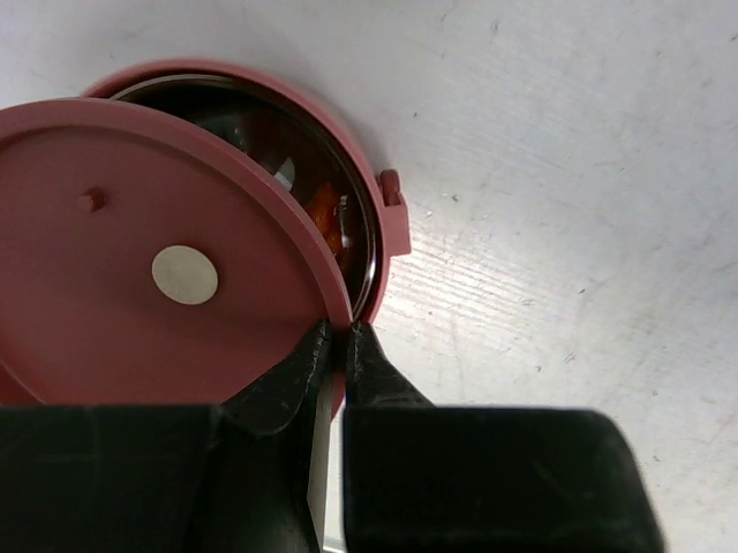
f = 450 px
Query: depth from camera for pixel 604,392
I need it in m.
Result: 0.289
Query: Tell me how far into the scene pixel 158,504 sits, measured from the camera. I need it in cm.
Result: 3.3
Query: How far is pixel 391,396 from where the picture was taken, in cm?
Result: 8.4
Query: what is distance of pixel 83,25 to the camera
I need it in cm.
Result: 20.7
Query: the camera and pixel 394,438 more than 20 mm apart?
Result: yes
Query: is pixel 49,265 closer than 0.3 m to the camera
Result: yes
